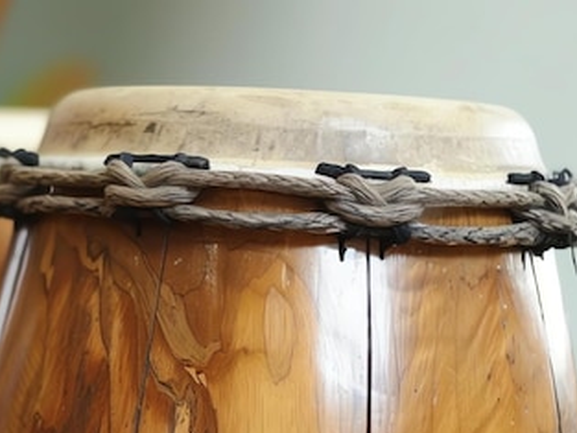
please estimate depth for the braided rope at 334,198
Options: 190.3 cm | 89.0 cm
89.0 cm
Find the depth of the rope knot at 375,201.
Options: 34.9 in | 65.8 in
34.9 in
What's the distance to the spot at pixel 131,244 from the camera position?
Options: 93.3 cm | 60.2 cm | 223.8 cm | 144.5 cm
93.3 cm
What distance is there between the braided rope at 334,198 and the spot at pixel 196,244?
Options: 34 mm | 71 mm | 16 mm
71 mm
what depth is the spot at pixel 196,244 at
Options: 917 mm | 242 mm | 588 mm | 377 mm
917 mm
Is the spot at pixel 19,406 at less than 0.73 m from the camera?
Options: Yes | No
No
